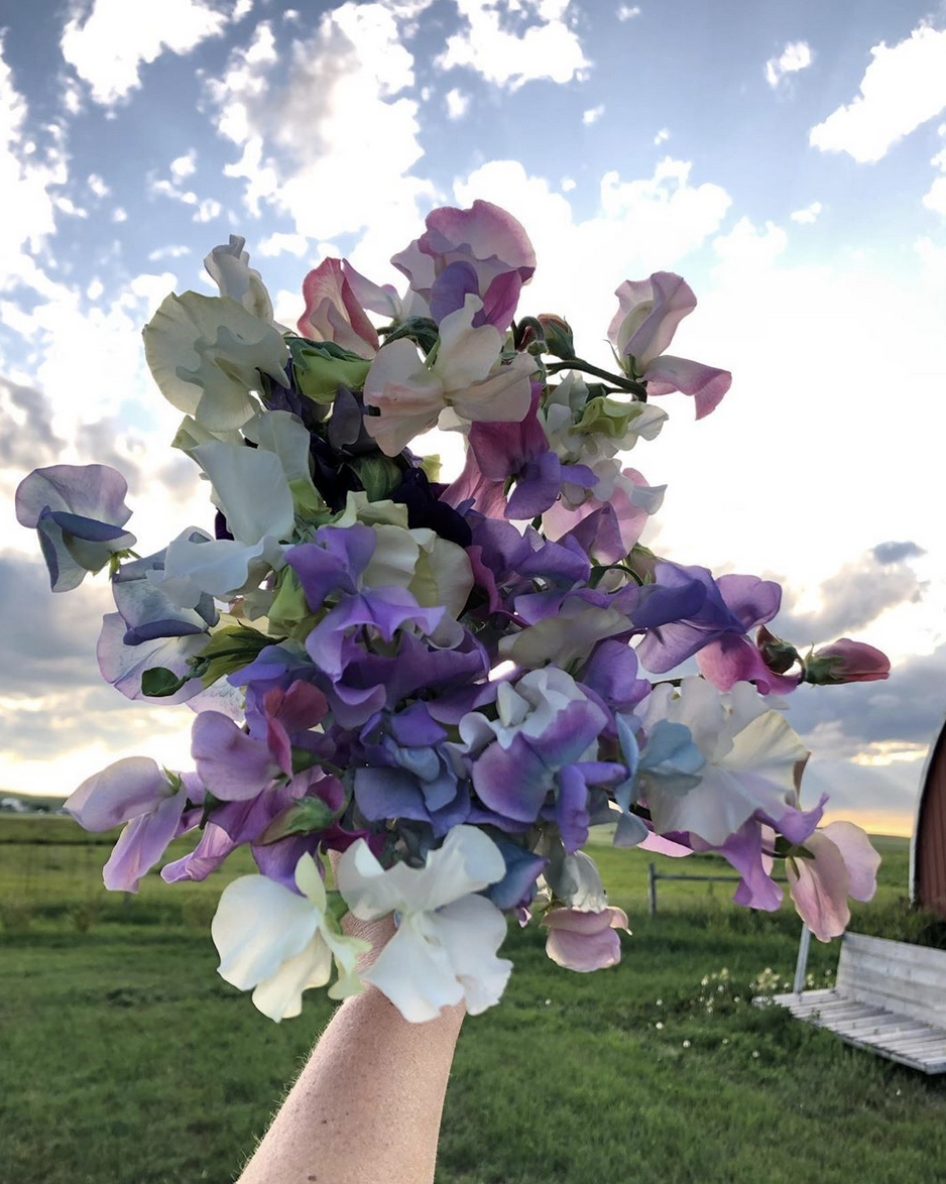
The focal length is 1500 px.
- Longest side of the pink sweet pea flower seen at (445, 381) — how long, in centimetres?
- In the real world, the longest dimension of the pink sweet pea flower seen at (445, 381) is about 5cm.
- I'm wondering whether the lavender sweet pea flower seen at (536, 747) is less wide than 2.6cm. Yes or no?
- no
- Which one is closer to the lens, the purple sweet pea flower seen at (705, 620) or the white sweet pea flower seen at (433, 924), in this image?
- Of the white sweet pea flower seen at (433, 924) and the purple sweet pea flower seen at (705, 620), the one nearer the lens is the white sweet pea flower.
- For my lab report, what is the width of the bouquet of sweet peas seen at (437, 633), in centimetres?
- The real-world width of the bouquet of sweet peas seen at (437, 633) is close to 23cm.
- The white sweet pea flower seen at (433, 924) width, in centimetres?
- A grasp on the white sweet pea flower seen at (433, 924) requires a jaw opening of about 5cm.
